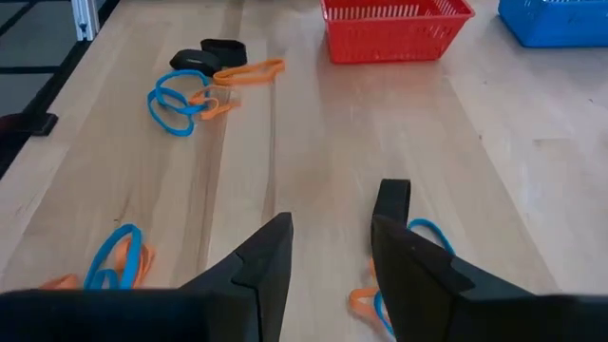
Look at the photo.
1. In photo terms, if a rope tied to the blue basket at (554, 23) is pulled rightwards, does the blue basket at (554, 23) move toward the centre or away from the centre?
away from the centre
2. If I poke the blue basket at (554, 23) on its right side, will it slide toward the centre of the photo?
yes
